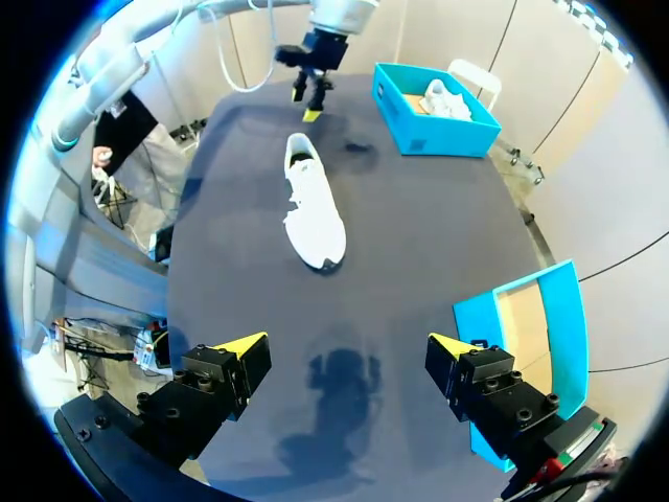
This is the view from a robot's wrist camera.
less depth (the spot at (306,362) vs the spot at (235,133)) ... spot at (306,362)
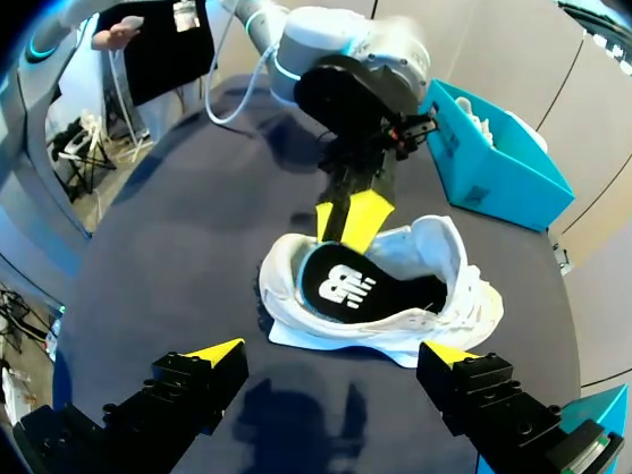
less depth (the spot at (493,340) vs the spot at (297,134)) ... spot at (493,340)
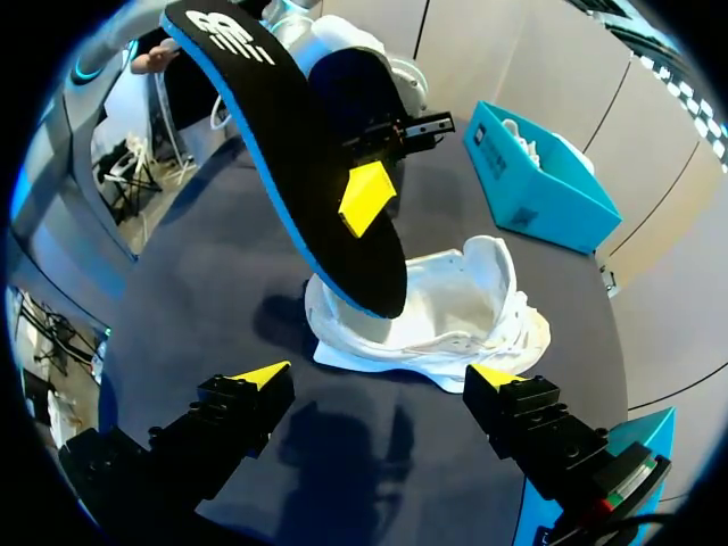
less depth (the spot at (339,295) vs the spot at (529,107)) ... spot at (339,295)
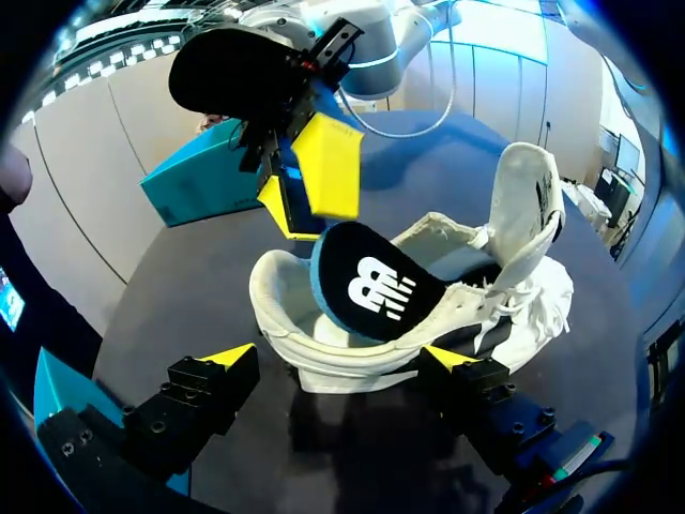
less depth (the spot at (222,230) vs the spot at (279,239)) ... spot at (279,239)
